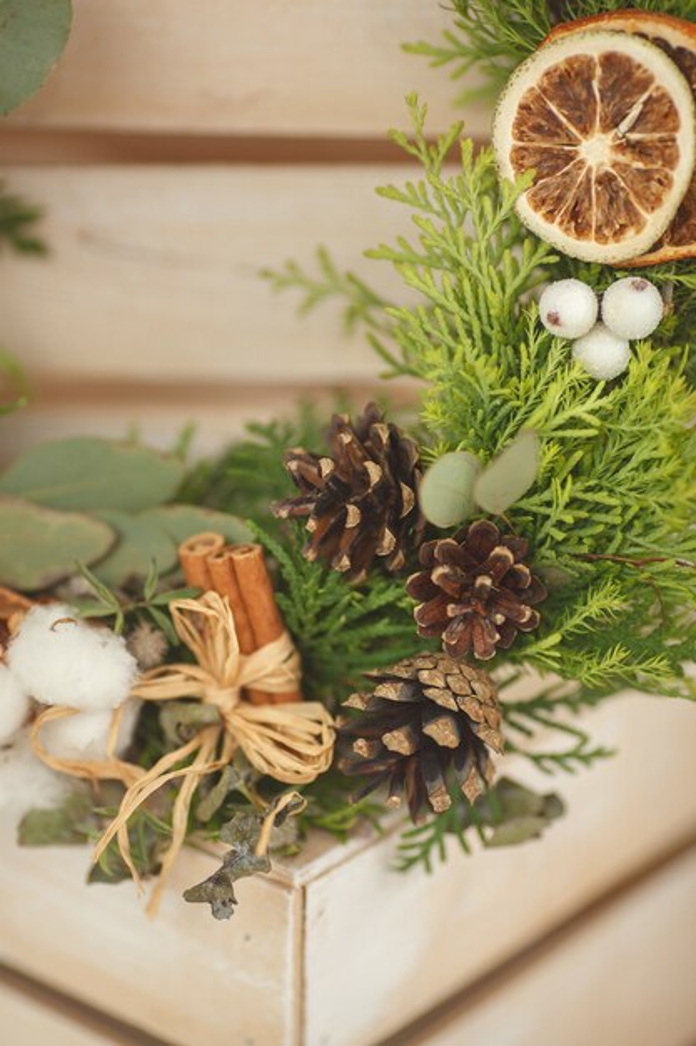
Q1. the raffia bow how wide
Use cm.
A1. 6.0

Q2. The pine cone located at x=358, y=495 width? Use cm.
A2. 4.0

